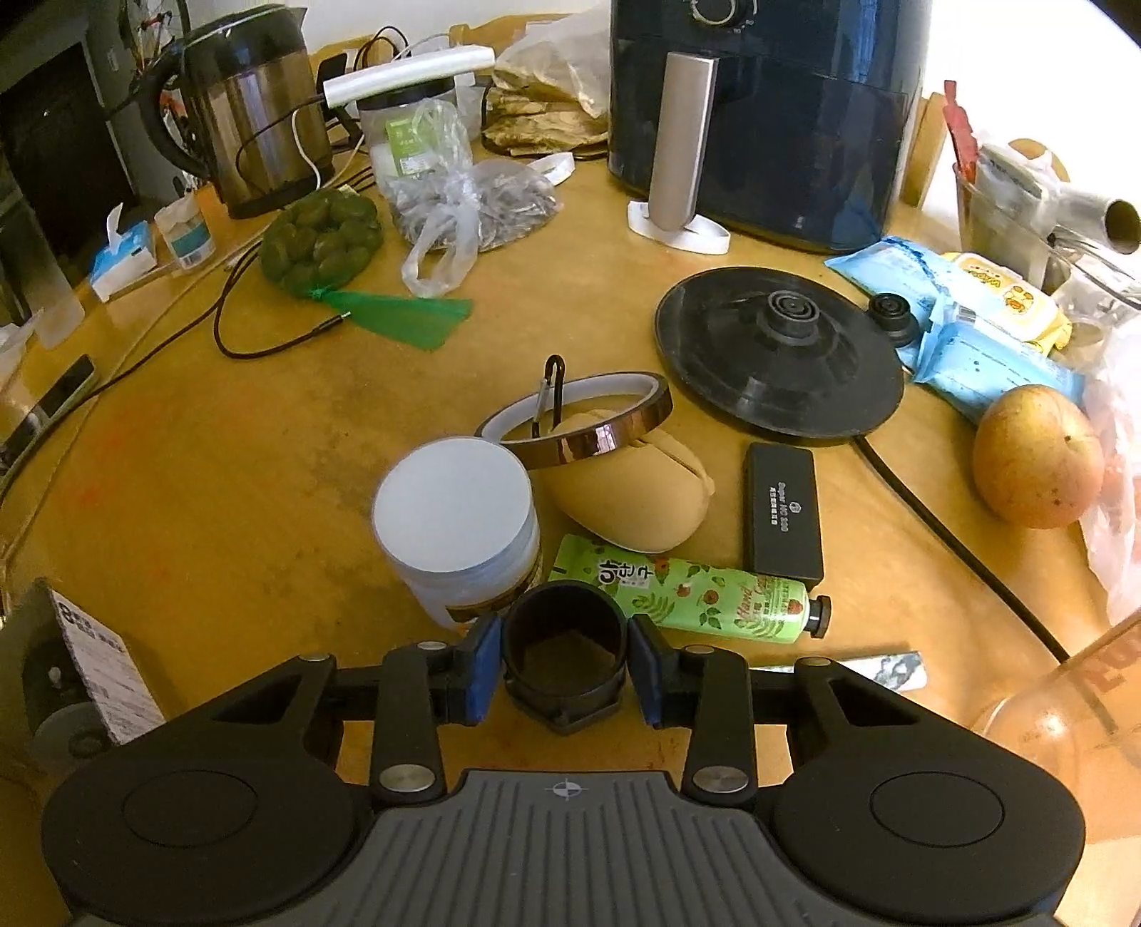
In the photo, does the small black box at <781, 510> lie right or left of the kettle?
right
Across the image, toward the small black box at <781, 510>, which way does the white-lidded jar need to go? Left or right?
right
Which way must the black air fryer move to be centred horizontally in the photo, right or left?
left
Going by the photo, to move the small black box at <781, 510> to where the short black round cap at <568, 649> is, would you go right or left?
left
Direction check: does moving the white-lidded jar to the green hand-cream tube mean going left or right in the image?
right
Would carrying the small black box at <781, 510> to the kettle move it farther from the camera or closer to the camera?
farther
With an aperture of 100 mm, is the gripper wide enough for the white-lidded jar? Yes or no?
yes
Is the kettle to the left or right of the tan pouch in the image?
left
